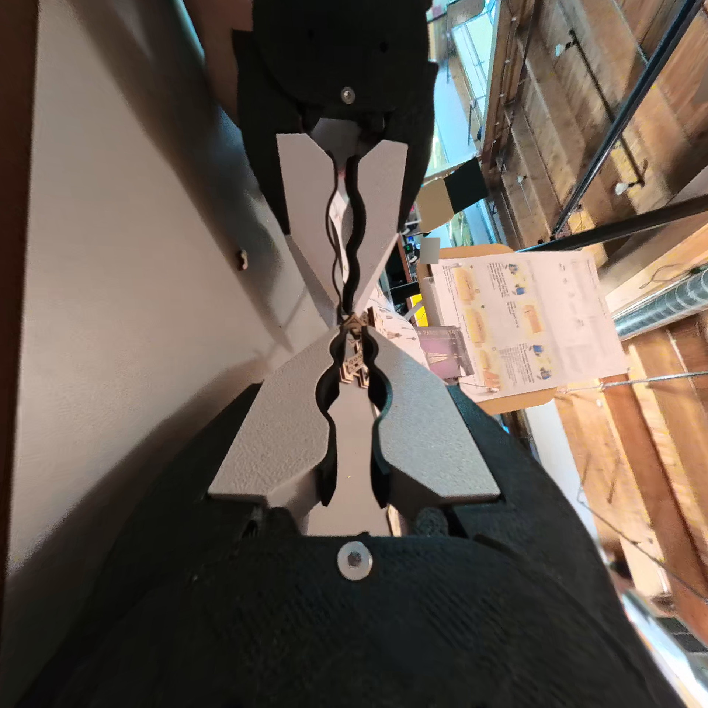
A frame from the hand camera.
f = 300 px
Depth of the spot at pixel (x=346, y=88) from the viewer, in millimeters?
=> I'd estimate 125 mm.
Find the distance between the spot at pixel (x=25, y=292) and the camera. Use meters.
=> 0.068 m.
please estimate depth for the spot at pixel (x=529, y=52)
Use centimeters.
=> About 466.5 cm from the camera.
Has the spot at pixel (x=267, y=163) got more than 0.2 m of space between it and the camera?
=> No.
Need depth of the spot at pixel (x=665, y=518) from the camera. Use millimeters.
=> Approximately 4243 mm.
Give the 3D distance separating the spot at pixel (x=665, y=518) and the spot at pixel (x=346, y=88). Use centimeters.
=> 654.4 cm
